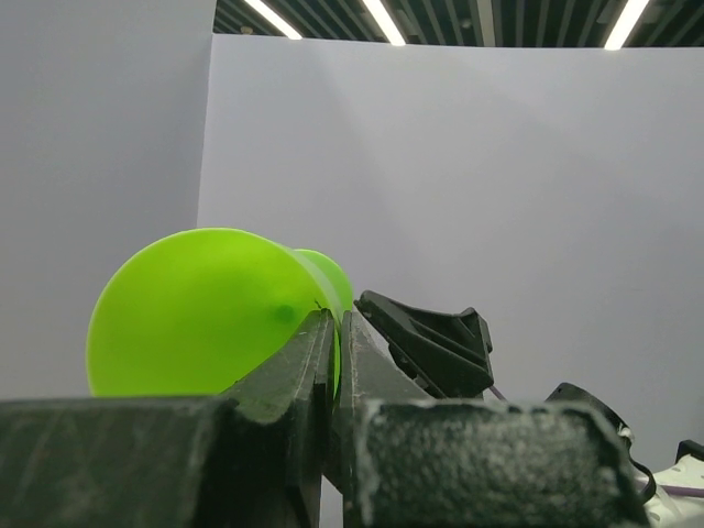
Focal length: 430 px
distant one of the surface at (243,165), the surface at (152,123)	the surface at (243,165)
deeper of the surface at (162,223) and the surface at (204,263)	the surface at (162,223)
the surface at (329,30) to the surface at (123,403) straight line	3.815 m
